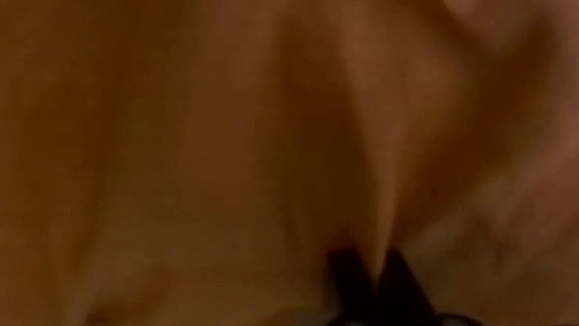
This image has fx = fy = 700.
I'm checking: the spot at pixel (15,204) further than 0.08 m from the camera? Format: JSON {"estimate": true}
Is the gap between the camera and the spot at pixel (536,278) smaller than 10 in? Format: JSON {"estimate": true}
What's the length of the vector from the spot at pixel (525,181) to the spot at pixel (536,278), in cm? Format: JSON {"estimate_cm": 2.6}
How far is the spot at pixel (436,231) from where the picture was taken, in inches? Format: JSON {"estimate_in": 6.6}
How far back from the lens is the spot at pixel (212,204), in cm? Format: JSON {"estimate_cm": 17.4}
